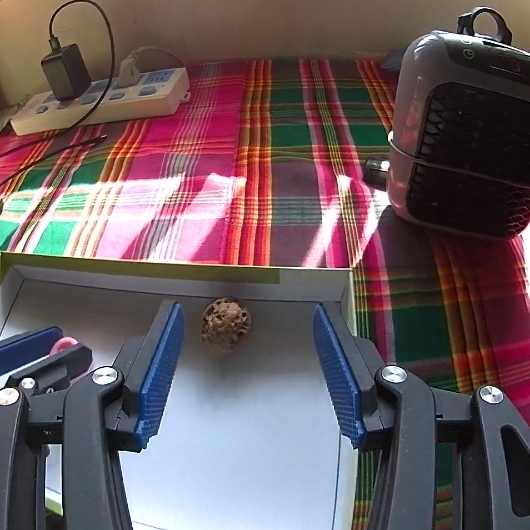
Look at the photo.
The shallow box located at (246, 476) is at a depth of 13.6 centimeters.
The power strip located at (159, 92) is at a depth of 34.8 centimeters.
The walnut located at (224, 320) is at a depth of 16.4 centimeters.
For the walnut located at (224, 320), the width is 2.8 centimeters.
